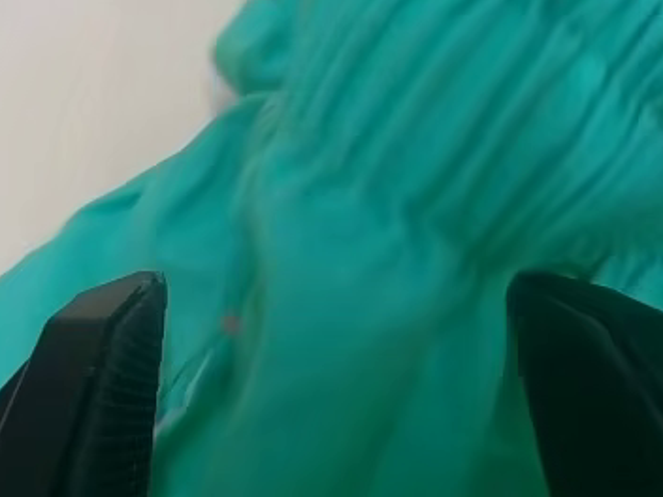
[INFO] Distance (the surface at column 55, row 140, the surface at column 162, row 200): 5.8 centimeters.
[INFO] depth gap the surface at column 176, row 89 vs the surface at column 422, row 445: 11.5 centimeters.
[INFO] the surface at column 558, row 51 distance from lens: 7.9 centimeters.
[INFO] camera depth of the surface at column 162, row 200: 16.4 centimeters.
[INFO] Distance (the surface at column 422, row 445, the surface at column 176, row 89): 14.4 centimeters.
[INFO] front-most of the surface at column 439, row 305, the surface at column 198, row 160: The surface at column 439, row 305.
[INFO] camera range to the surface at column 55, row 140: 20.2 centimeters.
